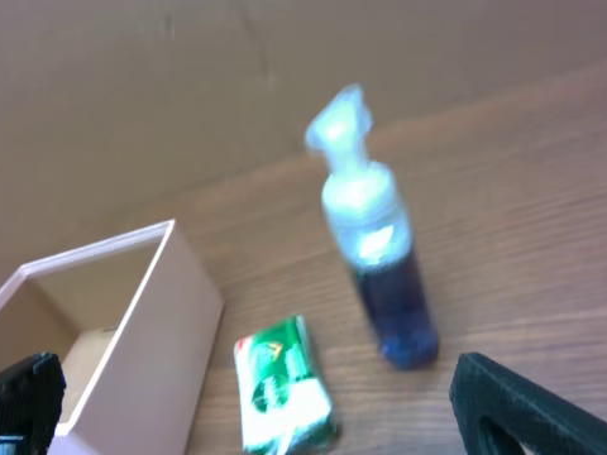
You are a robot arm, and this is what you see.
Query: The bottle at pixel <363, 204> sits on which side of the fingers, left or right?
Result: right
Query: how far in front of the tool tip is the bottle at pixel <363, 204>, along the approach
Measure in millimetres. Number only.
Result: 127
